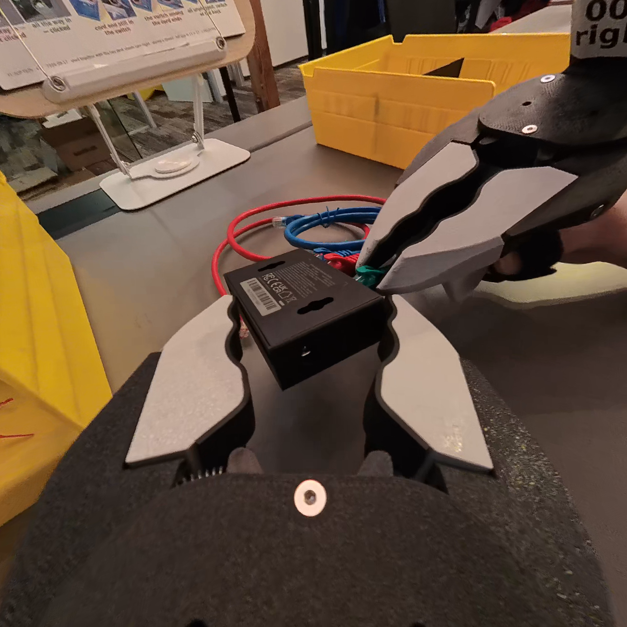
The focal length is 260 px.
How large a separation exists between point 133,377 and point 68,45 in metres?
0.399

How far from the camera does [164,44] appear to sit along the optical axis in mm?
308

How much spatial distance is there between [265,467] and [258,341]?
0.093 m

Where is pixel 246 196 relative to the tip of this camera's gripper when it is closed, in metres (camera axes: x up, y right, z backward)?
(0.156, -0.094, -0.226)

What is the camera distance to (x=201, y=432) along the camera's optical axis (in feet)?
0.210

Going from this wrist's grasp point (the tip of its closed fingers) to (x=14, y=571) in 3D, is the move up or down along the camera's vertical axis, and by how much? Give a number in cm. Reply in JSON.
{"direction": "down", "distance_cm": 5.1}

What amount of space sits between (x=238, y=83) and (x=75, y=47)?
4.951m

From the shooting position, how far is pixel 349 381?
18.7 cm

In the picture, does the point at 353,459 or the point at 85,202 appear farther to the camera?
the point at 85,202

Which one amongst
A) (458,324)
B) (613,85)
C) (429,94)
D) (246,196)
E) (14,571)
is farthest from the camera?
(246,196)

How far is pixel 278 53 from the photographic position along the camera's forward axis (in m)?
4.205

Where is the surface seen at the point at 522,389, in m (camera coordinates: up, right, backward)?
(-0.049, 0.136, -0.170)

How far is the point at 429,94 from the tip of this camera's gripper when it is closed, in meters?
0.288

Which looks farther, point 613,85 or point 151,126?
point 151,126

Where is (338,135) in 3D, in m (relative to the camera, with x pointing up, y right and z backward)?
(0.276, 0.039, -0.408)

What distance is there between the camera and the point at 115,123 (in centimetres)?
298.1

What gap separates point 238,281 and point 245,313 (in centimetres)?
2.7

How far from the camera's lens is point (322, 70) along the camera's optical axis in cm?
35.6

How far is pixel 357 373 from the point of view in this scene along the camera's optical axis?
190 mm

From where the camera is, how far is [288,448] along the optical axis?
0.538ft

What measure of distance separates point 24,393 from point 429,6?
5.653ft

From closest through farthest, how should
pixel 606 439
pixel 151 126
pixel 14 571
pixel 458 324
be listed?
pixel 14 571 < pixel 606 439 < pixel 458 324 < pixel 151 126

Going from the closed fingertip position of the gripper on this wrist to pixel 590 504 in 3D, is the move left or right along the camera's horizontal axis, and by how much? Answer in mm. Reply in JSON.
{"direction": "right", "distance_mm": 141}

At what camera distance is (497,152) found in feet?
0.465

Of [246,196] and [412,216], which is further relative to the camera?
[246,196]

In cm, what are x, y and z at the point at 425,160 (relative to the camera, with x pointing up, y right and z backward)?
(8.8, 6.4, -15.1)

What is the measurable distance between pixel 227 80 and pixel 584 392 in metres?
1.156
